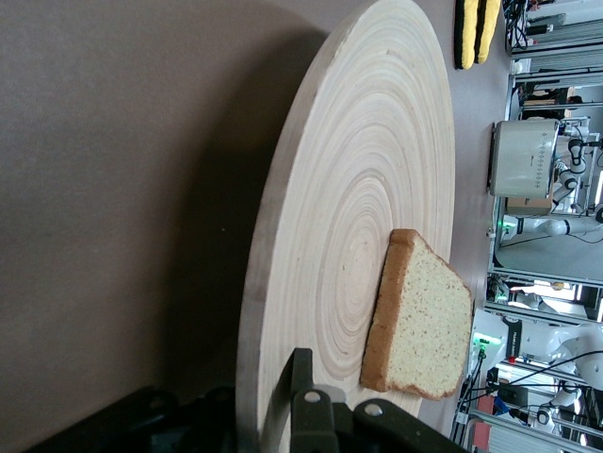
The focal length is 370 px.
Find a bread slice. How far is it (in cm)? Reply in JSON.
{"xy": [417, 346], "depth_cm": 26.2}
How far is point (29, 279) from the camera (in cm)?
8.1
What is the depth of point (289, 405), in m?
0.13
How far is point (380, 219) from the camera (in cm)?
23.1
